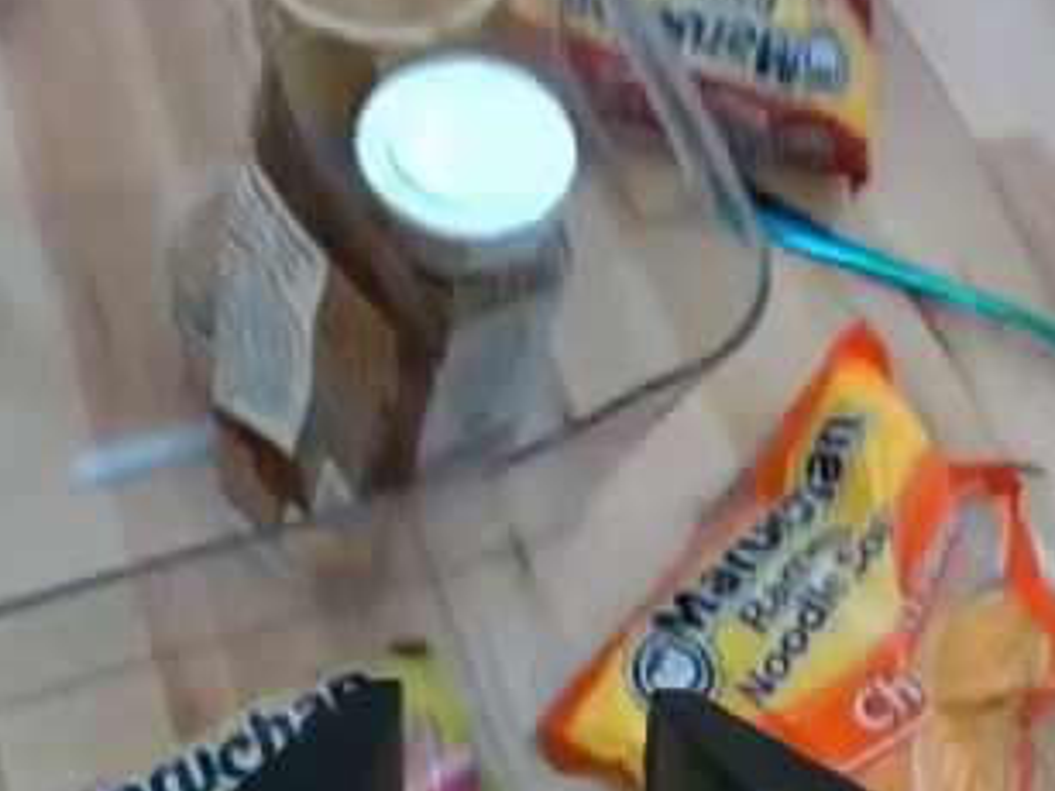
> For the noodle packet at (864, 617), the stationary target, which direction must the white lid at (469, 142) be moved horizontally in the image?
Right
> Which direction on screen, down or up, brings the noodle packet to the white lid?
Up
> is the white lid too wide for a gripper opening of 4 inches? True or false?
False
